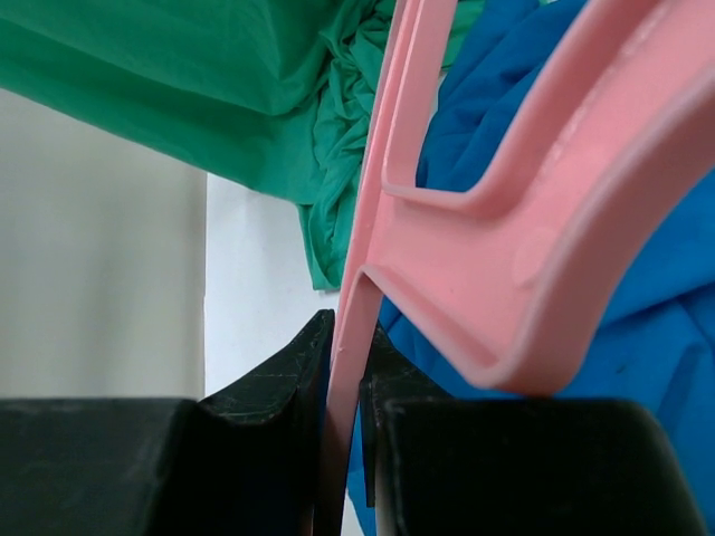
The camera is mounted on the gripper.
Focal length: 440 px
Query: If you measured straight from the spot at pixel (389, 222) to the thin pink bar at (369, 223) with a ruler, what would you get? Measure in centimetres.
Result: 0.7 centimetres
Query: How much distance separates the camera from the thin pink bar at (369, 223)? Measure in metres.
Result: 0.098 metres
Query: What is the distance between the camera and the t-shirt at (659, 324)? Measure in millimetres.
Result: 217 millimetres
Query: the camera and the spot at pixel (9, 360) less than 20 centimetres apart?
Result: Nope
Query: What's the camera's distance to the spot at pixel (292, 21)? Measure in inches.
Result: 16.0 inches
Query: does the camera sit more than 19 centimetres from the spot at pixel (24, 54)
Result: Yep
